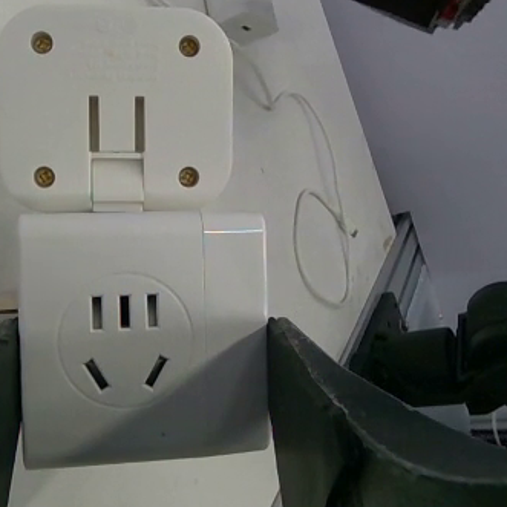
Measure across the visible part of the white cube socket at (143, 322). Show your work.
Actual size ~ 5.5 cm
Endpoints: (141, 213), (146, 459)
Size in the image = sqrt((146 - 141)**2 + (459 - 213)**2) = 246 px
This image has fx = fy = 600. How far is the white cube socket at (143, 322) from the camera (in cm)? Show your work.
Depth = focal length * actual size / size in the image = 600 * 5.5 / 246 = 13.4 cm
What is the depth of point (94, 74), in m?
0.133
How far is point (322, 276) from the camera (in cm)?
48.0
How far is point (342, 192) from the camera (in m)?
0.572
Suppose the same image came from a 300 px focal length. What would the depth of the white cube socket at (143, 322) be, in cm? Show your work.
Depth = focal length * actual size / size in the image = 300 * 5.5 / 246 = 6.7 cm
